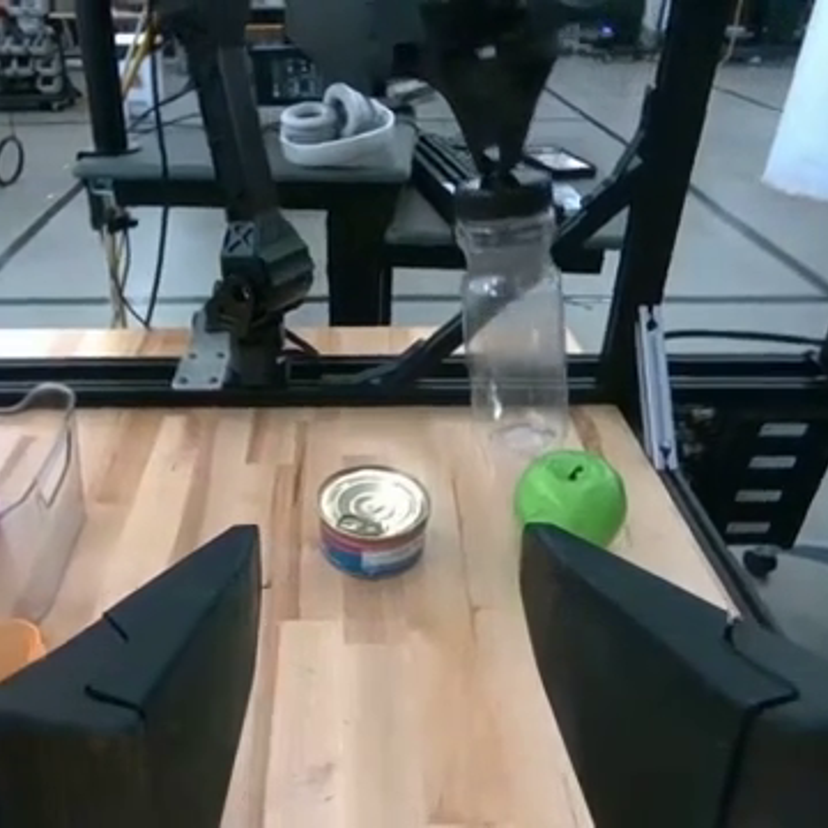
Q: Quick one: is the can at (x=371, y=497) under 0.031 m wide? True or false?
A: False
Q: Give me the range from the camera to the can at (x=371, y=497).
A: ~0.560 m
